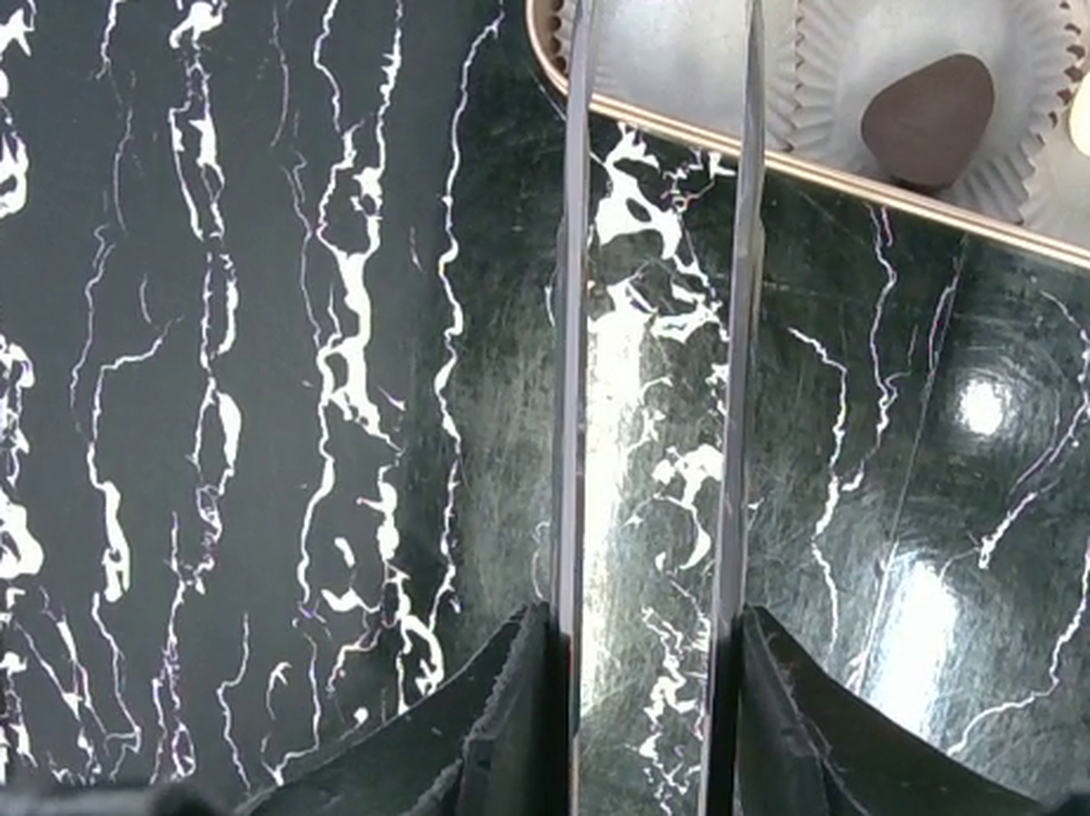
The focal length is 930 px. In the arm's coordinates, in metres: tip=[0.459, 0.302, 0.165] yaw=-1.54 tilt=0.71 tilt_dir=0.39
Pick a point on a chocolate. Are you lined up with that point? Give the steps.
Chocolate: at (923, 123)
Where the gripper would land if it went straight down: (787, 462)
Gap right in the picture ≈ 0.037 m
Gap up in the picture ≈ 0.094 m
Picture right, in the arm's axes = (cos(yaw), sin(yaw)) = (cos(-1.54), sin(-1.54)) = (0.031, -1.000)
Picture up, in the arm's axes = (-sin(yaw), cos(yaw)) = (1.000, 0.031)
Move = gap right * picture right + gap up * picture up = 0.037 * (0.031, -1.000) + 0.094 * (1.000, 0.031) = (0.095, -0.034) m
New position = tip + move = (0.459, 0.302) + (0.095, -0.034) = (0.554, 0.268) m
Distance to move = sqrt(0.095^2 + (-0.034)^2) = 0.101 m
Lined up (within 0.02 m)? 0.101 >= 0.02, so no
